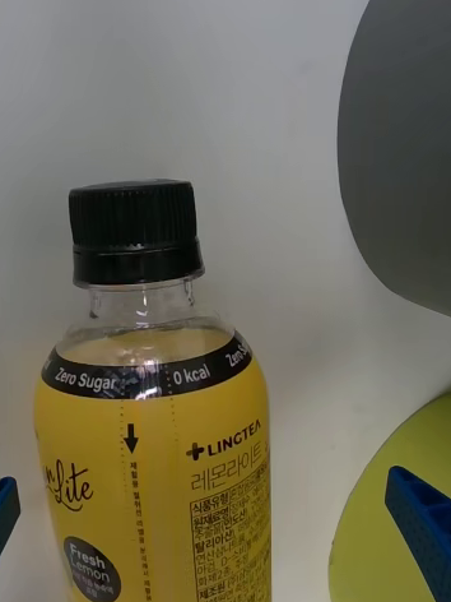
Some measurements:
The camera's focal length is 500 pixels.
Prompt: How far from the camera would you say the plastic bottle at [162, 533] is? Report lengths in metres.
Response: Roughly 0.110 m.

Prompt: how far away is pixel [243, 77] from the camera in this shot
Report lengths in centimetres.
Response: Roughly 16.8 cm.

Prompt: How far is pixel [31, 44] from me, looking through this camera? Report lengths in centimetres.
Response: Roughly 13.3 cm.

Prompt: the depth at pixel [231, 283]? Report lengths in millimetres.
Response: Roughly 181 mm.

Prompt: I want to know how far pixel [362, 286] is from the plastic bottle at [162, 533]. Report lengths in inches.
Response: Roughly 5.7 in.

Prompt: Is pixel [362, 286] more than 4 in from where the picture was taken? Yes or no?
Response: Yes.

